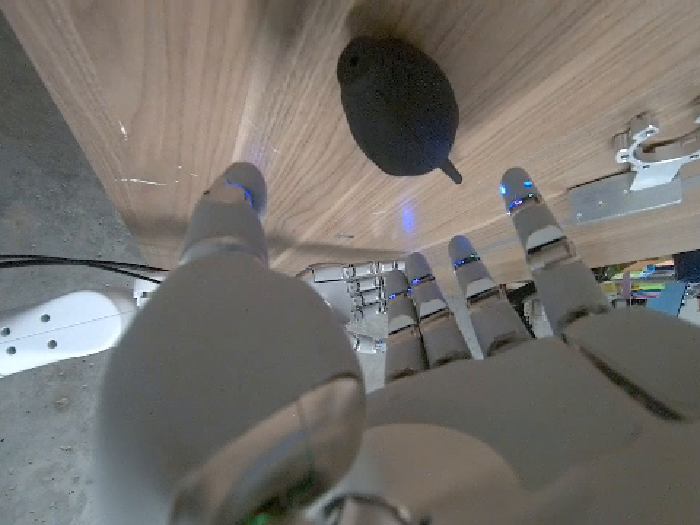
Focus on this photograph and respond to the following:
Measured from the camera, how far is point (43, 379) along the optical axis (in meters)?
0.676

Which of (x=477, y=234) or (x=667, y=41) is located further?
(x=477, y=234)

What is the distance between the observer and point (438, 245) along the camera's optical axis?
479 mm

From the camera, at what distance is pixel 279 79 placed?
191mm

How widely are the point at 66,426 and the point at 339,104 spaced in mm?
836

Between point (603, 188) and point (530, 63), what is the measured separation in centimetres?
16.4

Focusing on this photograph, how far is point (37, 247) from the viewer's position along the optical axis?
28.09 inches

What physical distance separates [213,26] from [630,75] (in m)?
0.218

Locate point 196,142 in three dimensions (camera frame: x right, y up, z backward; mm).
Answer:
(-115, 82, -254)

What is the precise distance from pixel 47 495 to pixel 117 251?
1.515ft

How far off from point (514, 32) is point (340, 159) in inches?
5.65

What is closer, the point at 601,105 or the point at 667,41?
the point at 667,41

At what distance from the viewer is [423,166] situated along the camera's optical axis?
17.2cm

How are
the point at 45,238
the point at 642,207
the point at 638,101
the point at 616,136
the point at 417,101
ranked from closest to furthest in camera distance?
1. the point at 417,101
2. the point at 638,101
3. the point at 616,136
4. the point at 642,207
5. the point at 45,238

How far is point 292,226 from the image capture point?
1.394ft

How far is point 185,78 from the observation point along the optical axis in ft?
0.636

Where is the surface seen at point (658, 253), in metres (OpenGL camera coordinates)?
(0.466, 0.013, -0.464)

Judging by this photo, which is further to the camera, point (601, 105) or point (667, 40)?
point (601, 105)

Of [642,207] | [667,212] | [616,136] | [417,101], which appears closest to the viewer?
[417,101]

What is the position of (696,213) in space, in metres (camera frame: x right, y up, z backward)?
(0.374, 0.048, -0.331)

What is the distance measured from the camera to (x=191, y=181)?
12.53 inches

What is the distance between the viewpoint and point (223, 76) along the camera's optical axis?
0.191 meters

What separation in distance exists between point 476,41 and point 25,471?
0.957 metres
